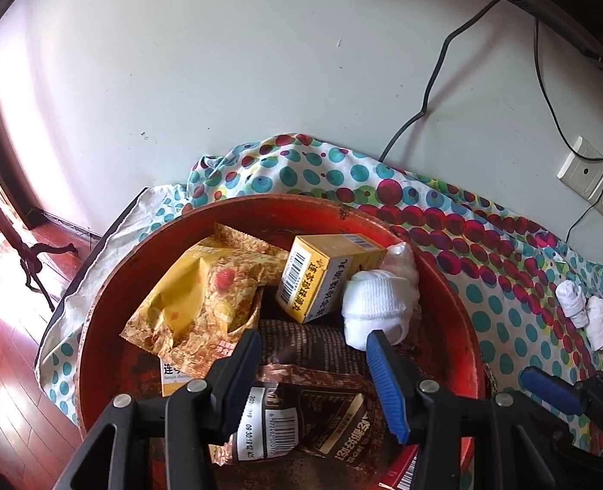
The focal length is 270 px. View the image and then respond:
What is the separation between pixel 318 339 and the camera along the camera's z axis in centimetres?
15.8

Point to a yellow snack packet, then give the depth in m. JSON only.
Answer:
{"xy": [197, 298], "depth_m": 0.176}

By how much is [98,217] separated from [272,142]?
2.764 feet

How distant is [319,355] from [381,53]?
332 millimetres

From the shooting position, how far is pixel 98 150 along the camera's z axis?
513mm

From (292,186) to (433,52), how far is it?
24.9 cm

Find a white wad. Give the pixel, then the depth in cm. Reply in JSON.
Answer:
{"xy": [399, 260], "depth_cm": 21.7}

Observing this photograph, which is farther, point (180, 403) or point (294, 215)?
point (294, 215)

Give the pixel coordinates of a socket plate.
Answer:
(584, 169)

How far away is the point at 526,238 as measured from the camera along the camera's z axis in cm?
32.0

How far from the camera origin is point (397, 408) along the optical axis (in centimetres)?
6.8

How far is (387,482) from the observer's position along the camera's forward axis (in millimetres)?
120

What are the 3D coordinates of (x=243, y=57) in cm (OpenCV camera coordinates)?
(-8.5, -26.8, 30.0)

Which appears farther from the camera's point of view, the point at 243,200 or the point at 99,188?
the point at 99,188

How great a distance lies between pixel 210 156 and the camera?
1.473ft

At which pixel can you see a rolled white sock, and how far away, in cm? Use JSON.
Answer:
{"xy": [373, 307], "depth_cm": 15.1}

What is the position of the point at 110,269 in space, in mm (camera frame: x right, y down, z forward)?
(-365, 38, 405)

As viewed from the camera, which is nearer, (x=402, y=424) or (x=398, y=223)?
(x=402, y=424)

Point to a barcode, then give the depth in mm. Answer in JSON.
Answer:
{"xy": [403, 475], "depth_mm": 115}

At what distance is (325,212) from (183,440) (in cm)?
23.6

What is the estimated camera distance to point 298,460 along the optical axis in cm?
14.5

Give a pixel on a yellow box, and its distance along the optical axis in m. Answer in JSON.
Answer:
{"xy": [317, 281], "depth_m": 0.158}

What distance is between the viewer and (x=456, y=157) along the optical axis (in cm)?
31.4
